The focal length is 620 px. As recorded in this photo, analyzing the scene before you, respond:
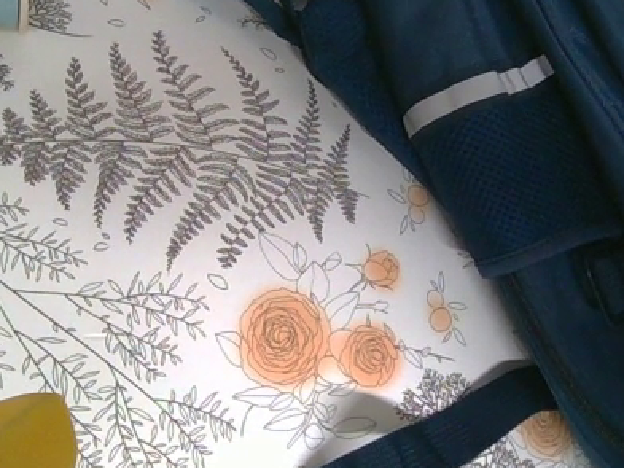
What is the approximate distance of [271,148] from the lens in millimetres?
278

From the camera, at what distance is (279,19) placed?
289 mm

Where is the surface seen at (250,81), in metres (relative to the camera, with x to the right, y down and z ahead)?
(-0.028, -0.069, 0.281)

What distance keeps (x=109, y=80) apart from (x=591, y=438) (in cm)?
25.8

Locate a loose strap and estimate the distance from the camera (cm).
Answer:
(422, 452), 25.7 cm

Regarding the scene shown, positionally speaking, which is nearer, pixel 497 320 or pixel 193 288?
pixel 193 288

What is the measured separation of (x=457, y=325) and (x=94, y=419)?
0.165m

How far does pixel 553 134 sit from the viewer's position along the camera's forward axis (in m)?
0.259

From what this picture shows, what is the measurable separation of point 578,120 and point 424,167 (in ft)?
0.240

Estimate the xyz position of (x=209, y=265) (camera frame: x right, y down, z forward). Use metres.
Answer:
(-0.041, 0.012, 0.255)

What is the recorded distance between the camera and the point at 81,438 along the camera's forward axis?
0.733 ft

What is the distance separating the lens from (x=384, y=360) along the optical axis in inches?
10.99

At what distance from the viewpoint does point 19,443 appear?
0.085 m

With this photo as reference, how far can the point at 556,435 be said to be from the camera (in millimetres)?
311

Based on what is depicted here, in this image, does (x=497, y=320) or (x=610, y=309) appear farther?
(x=497, y=320)

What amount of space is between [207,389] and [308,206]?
3.48 inches

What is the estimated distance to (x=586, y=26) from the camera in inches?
9.76
